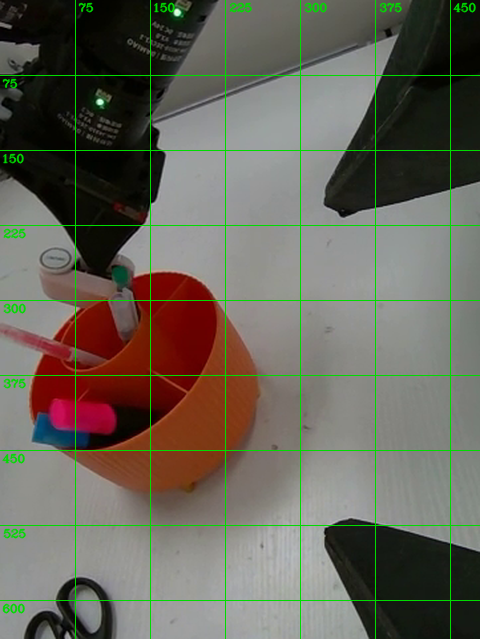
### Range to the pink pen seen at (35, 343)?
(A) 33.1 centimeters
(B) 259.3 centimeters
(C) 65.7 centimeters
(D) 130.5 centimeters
(A) 33.1 centimeters

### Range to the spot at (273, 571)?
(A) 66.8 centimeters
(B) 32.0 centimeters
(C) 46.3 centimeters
(B) 32.0 centimeters

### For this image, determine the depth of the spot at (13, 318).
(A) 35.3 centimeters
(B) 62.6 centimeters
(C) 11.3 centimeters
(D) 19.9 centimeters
(B) 62.6 centimeters

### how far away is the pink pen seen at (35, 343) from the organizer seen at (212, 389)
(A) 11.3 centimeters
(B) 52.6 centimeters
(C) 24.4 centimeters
(A) 11.3 centimeters

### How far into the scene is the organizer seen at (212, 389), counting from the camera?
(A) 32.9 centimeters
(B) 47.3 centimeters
(A) 32.9 centimeters

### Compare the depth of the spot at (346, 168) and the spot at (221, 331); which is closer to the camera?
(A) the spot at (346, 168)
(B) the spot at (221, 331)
(A) the spot at (346, 168)

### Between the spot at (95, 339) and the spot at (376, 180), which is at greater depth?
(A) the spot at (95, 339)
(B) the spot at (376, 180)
(A) the spot at (95, 339)

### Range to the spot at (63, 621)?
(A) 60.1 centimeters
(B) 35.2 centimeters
(B) 35.2 centimeters

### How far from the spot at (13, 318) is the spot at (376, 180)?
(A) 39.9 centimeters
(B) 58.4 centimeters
(B) 58.4 centimeters

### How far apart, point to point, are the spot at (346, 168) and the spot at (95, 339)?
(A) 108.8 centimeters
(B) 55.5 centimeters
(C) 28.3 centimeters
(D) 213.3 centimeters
(C) 28.3 centimeters

